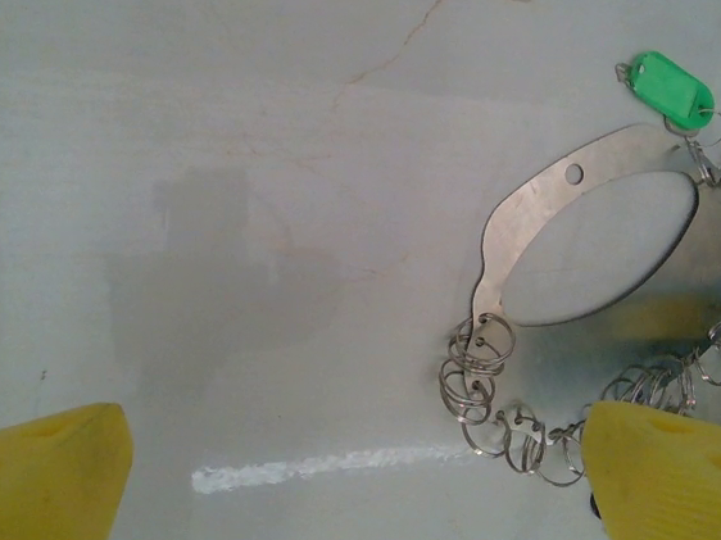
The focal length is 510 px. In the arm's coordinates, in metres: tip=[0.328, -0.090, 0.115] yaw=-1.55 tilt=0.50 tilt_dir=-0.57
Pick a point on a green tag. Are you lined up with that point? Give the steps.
Green tag: at (669, 86)
Where the gripper would land: (279, 324)
Offset right in the picture ≈ 0.175 m
Offset up in the picture ≈ 0.097 m
Picture right, in the arm's axes = (cos(yaw), sin(yaw)) = (cos(-1.55), sin(-1.55)) = (0.021, -1.000)
Picture up, in the arm's axes = (-sin(yaw), cos(yaw)) = (1.000, 0.021)
Move = offset right × picture right + offset up × picture up = 0.175 × (0.021, -1.000) + 0.097 × (1.000, 0.021) = (0.101, -0.173) m
New position = tip + move = (0.328, -0.090) + (0.101, -0.173) = (0.429, -0.263) m
Length of the move = √(0.101² + (-0.173)²) = 0.200 m
Lined up (within 0.02 m)? 0.200 ≥ 0.02, so no
